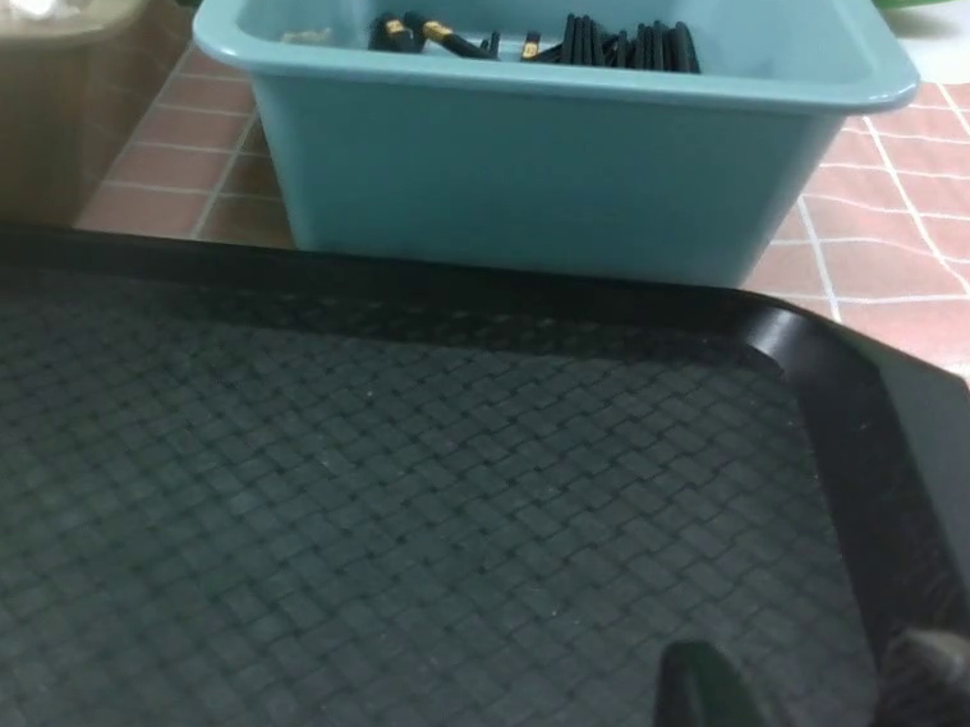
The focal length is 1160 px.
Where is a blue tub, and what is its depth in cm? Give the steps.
Position in the image: (598, 171)
Opposite edges: (260, 112), (874, 112)
Span in the image = 874 - 260 = 614 px
Real span: about 19.6 cm
Depth = focal length * real span / span in the image = 1160 * 19.6 / 614 = 37.0 cm
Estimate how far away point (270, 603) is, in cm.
29.7
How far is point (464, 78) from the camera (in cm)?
35.8
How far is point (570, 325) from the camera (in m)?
0.398
